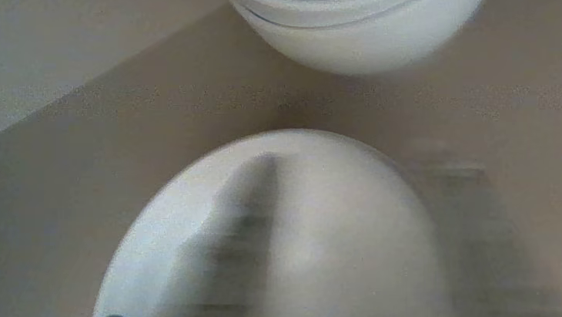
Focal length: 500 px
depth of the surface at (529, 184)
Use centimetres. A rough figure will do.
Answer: 19
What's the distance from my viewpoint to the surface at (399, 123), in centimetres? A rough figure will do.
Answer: 23
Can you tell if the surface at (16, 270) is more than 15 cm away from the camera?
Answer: yes
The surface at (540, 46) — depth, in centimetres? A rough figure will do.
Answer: 21
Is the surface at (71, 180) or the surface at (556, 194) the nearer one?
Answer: surface at (556, 194)
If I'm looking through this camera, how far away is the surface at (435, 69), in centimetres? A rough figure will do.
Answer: 23
